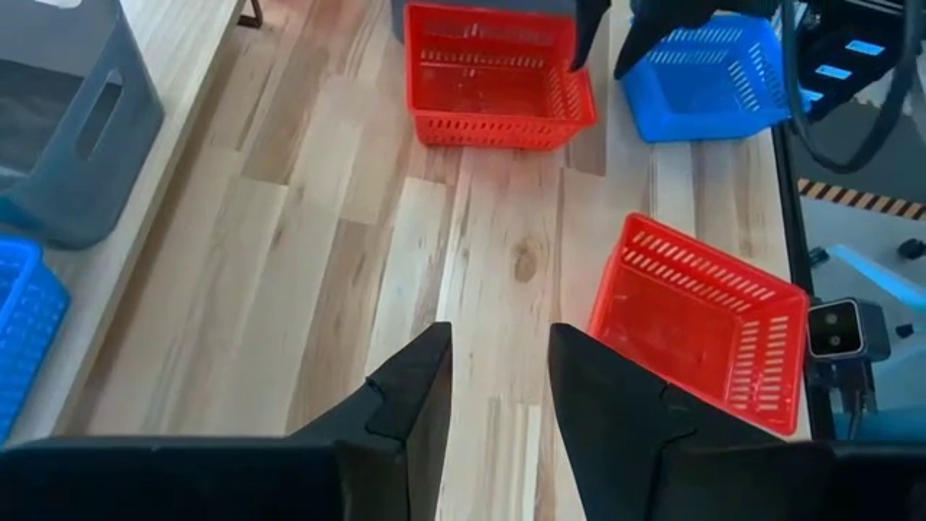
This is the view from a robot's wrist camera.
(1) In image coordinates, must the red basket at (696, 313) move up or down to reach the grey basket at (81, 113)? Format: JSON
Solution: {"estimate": "up"}
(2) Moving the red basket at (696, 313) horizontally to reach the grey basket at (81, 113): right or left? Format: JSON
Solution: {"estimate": "left"}
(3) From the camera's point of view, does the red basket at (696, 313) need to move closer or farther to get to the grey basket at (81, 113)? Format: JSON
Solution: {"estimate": "closer"}
